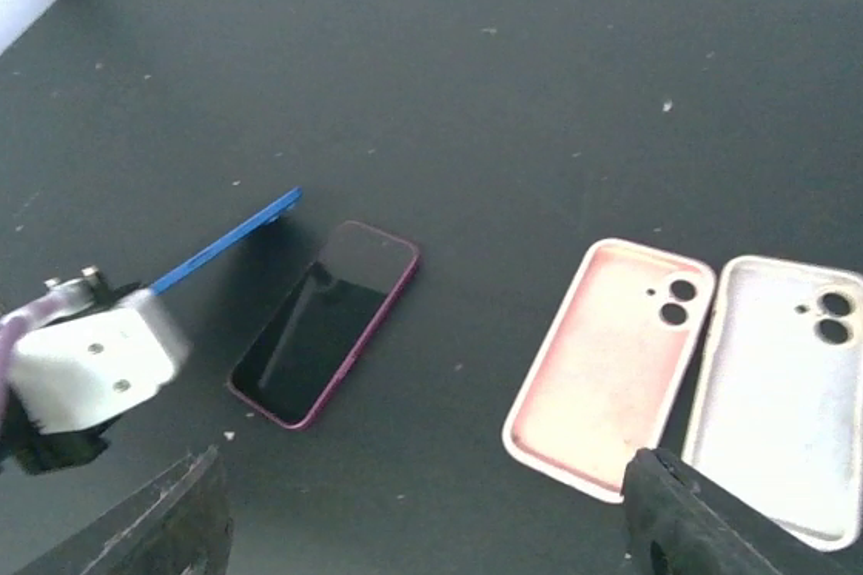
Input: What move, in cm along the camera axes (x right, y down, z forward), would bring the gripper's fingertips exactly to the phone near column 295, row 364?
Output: -7.8, 2.6, 29.9
